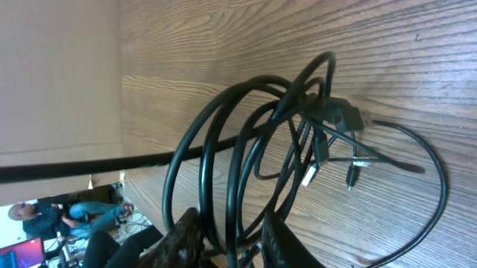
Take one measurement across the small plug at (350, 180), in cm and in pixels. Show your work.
Real span ≈ 3.0 cm
Opposite edges: (348, 190), (354, 166)
Span in pixels = √((354 - 348)² + (190 - 166)²) = 25 px
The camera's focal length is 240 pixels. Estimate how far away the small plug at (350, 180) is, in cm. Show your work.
Depth = focal length × real span / span in pixels = 240 × 3.0 / 25 = 28.8 cm
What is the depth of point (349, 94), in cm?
27.1
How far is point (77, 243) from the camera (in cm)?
254.4
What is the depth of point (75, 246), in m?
2.48
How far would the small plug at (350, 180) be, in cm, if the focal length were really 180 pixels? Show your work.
Depth = focal length × real span / span in pixels = 180 × 3.0 / 25 = 21.6 cm
